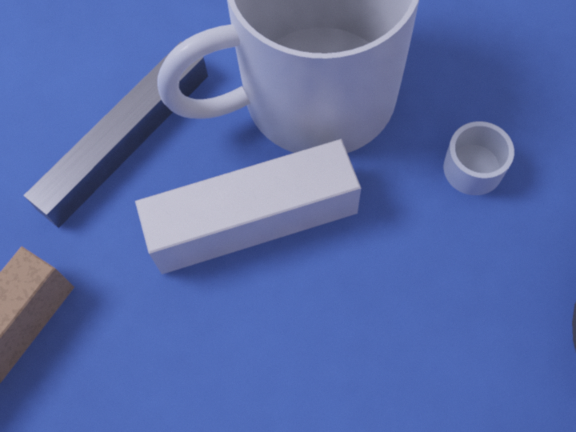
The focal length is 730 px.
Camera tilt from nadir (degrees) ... 23
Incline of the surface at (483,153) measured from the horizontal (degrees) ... 1
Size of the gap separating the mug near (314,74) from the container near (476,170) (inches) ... 1.4
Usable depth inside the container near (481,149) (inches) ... 0.8
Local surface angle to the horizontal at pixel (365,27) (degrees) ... 89
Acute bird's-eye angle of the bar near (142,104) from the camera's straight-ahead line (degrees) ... 44
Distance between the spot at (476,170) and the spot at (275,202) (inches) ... 4.4
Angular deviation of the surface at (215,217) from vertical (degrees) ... 90
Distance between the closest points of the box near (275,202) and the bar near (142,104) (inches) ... 1.4
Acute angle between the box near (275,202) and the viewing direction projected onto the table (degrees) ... 77
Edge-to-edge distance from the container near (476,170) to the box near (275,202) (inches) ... 2.0
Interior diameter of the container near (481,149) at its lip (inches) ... 1.1
